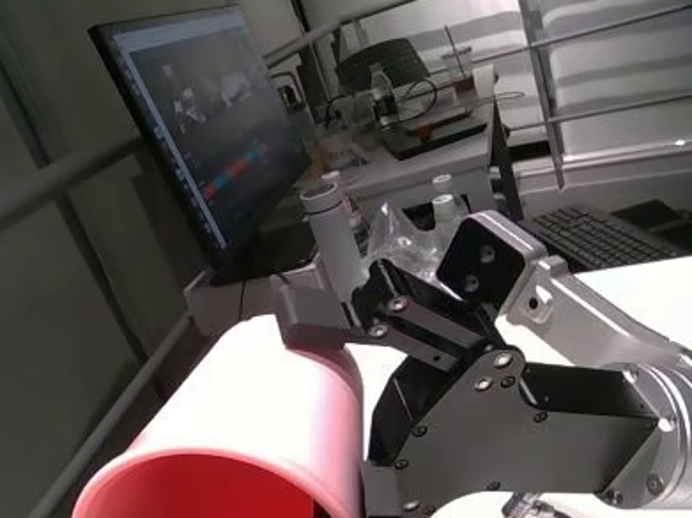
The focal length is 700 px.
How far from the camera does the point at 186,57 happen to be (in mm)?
1141

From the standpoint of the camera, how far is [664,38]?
9.736 ft

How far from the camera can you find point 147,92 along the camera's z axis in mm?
959

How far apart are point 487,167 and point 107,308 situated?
0.822 metres

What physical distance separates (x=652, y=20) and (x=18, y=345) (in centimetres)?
281.4

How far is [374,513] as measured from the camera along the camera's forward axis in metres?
0.159

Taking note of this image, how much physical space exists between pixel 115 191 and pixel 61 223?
216 mm

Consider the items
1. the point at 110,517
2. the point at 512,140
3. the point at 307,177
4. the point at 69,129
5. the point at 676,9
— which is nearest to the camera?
the point at 110,517

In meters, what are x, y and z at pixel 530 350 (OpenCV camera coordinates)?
(0.160, 0.081, 0.609)

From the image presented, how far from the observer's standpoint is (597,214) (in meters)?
1.326

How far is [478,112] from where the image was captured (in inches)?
69.89

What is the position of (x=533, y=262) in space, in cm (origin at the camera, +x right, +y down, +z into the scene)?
(8.6, 0.2, 32.2)

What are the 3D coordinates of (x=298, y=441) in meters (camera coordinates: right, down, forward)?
(-0.010, 0.039, 0.147)

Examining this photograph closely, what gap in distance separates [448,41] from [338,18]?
0.520 metres

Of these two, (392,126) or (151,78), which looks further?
(392,126)

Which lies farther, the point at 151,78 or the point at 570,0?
the point at 570,0

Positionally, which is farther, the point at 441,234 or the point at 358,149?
the point at 358,149

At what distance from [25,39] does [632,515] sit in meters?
1.372

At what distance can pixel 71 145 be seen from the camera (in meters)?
1.428

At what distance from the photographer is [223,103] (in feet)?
4.046

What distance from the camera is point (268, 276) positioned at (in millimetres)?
1243

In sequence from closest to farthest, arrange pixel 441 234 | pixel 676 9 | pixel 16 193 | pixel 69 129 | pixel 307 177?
pixel 16 193 < pixel 441 234 < pixel 69 129 < pixel 307 177 < pixel 676 9

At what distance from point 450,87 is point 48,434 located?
1.635 metres
